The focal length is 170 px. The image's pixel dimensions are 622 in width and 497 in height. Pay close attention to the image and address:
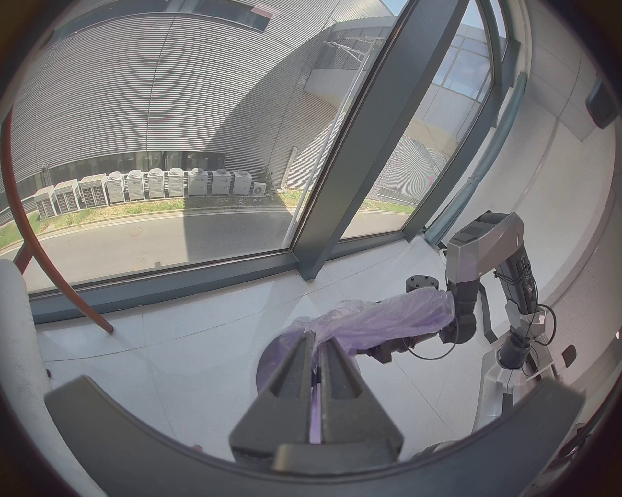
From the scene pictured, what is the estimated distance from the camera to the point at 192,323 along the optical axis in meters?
0.427

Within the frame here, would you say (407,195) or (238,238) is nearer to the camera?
(238,238)

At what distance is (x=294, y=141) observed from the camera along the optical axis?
0.449 m

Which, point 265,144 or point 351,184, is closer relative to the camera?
point 265,144

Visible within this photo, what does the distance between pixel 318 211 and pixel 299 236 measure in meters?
0.152

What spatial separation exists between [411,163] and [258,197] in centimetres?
95.4

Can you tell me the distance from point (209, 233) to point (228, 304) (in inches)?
9.81

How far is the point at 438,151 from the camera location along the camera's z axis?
38.23 inches

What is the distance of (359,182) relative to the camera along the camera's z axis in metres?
0.466

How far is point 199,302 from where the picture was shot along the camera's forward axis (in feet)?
1.592

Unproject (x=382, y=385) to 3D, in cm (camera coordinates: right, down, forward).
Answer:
(26.5, 51.6, 49.2)

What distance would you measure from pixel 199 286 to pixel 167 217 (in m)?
0.243

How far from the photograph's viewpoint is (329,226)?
0.577 meters

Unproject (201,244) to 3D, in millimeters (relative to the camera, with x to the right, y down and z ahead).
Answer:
(-369, -12, 504)

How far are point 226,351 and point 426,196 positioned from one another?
73.59 inches

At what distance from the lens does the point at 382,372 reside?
534 mm

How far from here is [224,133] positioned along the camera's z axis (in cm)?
33.3

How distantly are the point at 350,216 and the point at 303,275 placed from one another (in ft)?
1.094

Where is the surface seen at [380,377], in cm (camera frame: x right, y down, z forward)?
(26.3, 49.4, 51.5)

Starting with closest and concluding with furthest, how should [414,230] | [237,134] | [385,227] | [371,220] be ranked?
[237,134]
[371,220]
[385,227]
[414,230]

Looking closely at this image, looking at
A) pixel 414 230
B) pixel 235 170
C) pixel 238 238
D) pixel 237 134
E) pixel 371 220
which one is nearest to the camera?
pixel 237 134

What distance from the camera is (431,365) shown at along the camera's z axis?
618 mm

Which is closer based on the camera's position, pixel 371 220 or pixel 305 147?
pixel 305 147
